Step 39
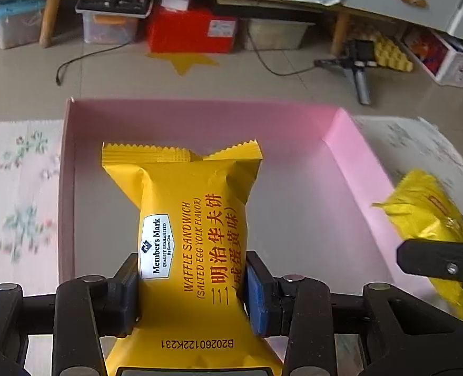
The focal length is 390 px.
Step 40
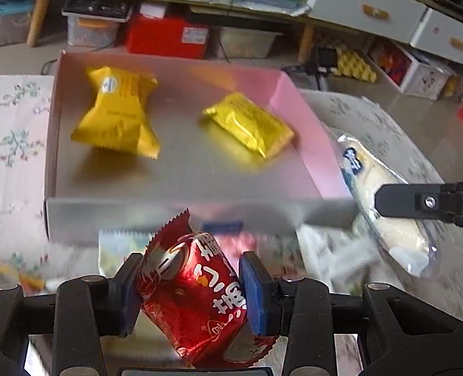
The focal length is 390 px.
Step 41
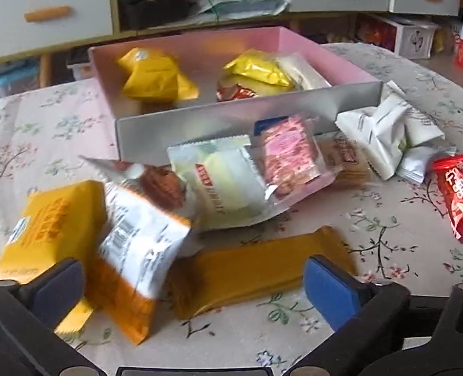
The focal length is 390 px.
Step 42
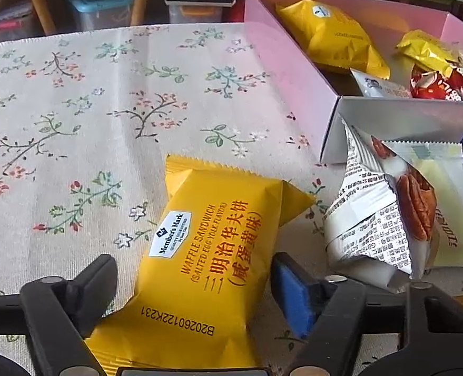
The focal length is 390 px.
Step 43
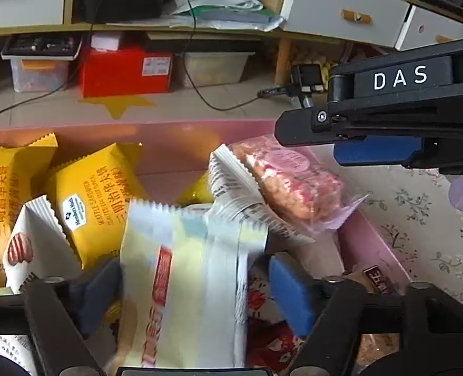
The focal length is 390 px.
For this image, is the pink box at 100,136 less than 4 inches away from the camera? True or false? false
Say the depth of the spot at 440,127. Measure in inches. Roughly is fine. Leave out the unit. 5
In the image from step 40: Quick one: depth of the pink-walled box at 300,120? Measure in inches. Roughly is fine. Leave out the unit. 16
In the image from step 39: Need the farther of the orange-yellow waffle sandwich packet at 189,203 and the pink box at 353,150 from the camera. pink box
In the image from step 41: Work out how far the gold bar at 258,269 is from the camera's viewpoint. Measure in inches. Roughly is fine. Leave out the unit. 9
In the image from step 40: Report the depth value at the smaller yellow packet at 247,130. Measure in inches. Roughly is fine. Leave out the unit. 15
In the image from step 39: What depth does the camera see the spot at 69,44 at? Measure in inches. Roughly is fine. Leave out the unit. 37
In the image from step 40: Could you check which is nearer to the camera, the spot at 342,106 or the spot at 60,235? spot at 60,235
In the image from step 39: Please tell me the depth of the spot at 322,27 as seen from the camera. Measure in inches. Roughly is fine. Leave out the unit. 50
